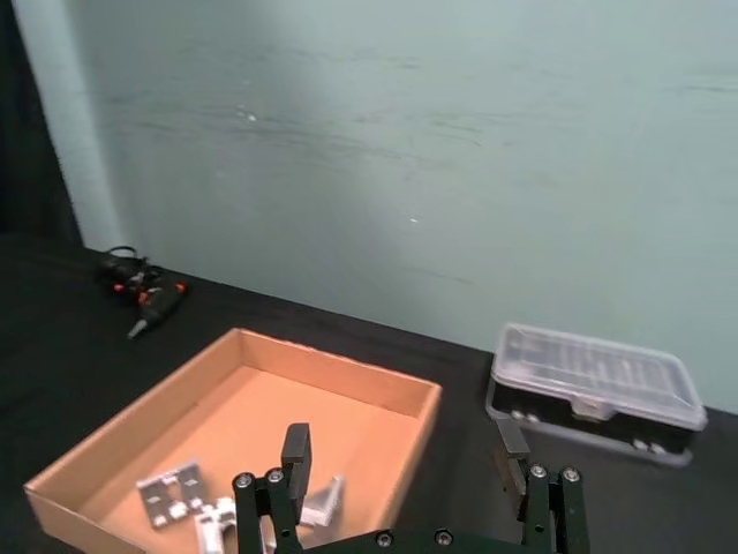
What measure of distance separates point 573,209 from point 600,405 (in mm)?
373

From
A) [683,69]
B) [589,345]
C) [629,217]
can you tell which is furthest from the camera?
[629,217]

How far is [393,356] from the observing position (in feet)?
1.54

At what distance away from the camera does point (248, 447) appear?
349mm

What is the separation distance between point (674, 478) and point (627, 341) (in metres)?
0.38

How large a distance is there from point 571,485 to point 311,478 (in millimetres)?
233

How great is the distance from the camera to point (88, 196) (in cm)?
104.1

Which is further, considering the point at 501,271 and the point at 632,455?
the point at 501,271

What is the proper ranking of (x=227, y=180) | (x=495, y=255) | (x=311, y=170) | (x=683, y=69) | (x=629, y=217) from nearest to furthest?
(x=683, y=69), (x=629, y=217), (x=495, y=255), (x=311, y=170), (x=227, y=180)

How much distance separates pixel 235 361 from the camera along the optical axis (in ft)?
1.43

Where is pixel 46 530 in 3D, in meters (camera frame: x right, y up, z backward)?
(-0.199, -0.156, -0.279)

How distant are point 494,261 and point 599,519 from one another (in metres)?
0.46

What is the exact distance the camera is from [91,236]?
3.565 feet

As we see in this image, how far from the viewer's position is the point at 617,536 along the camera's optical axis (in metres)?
0.30

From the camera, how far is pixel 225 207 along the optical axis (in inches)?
36.35

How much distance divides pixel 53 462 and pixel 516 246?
620 millimetres

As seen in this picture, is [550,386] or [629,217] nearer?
[550,386]

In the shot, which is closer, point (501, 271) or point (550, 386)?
point (550, 386)

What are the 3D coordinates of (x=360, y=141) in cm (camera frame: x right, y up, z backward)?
(-1.3, 22.4, -74.4)

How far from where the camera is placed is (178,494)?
307mm

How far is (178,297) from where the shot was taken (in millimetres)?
538

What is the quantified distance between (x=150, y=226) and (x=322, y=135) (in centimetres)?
52.3

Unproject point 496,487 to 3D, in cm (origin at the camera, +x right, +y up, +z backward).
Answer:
(9.3, -15.2, -32.8)
